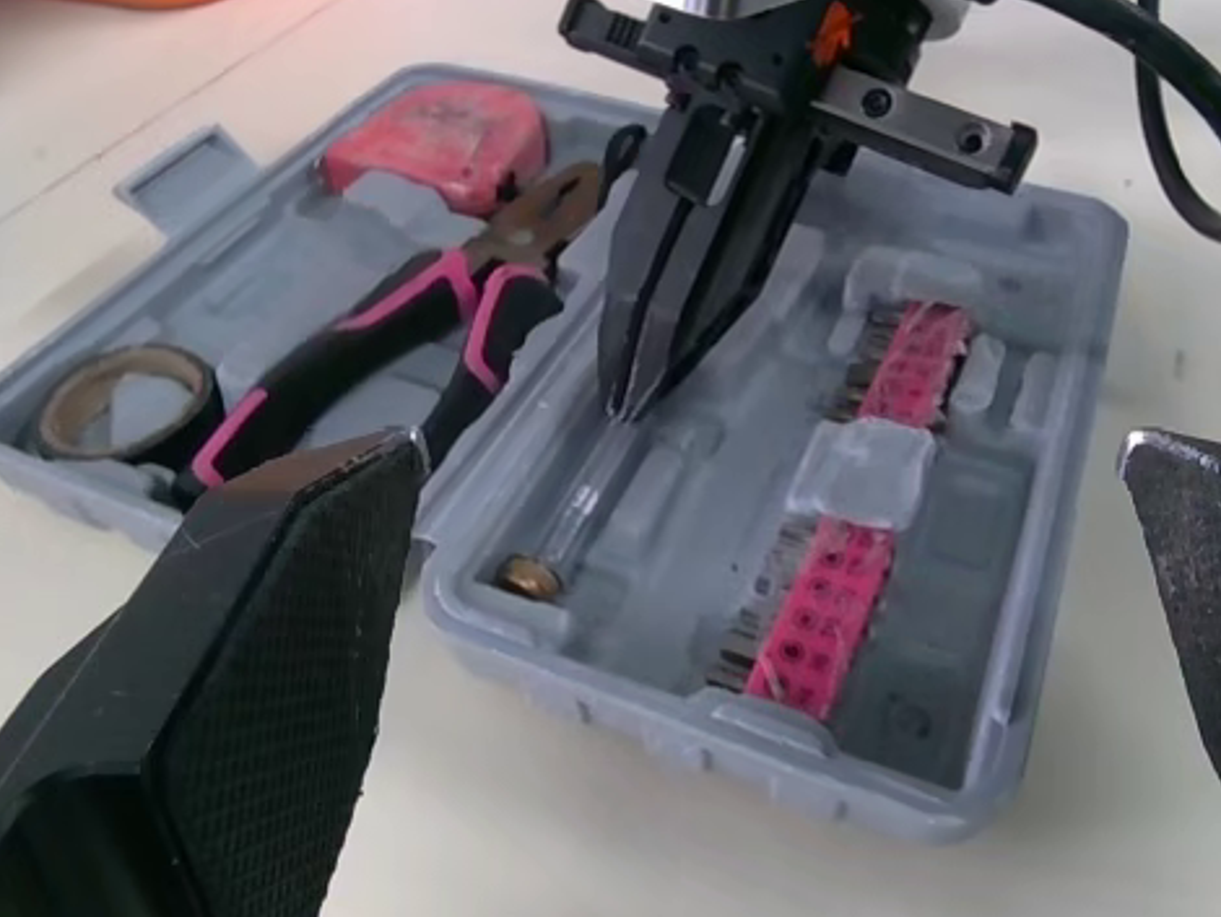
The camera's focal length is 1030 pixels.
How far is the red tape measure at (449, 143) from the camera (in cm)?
33.3
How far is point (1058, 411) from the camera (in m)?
0.24
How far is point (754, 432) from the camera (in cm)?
24.7
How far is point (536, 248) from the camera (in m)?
0.29
